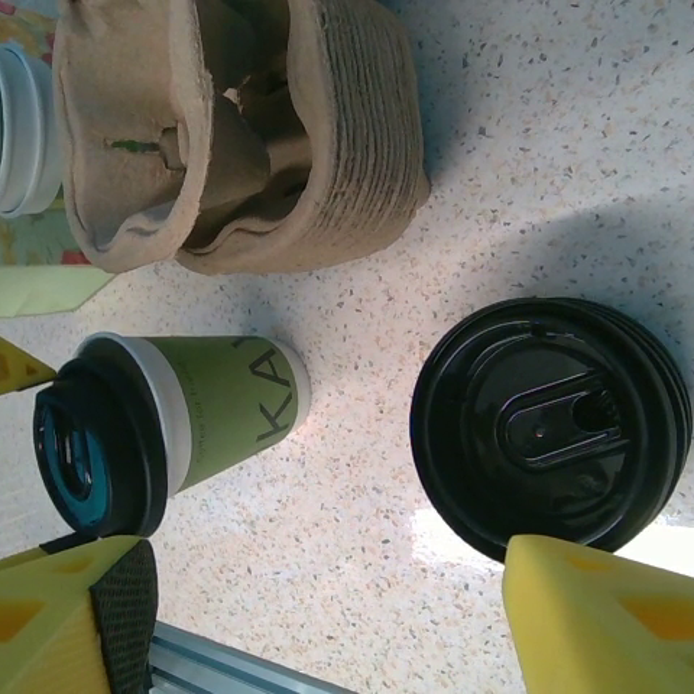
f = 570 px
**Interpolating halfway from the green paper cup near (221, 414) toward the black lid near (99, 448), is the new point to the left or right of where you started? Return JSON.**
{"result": "left"}

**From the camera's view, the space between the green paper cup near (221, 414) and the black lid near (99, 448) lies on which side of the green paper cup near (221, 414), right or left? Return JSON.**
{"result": "left"}

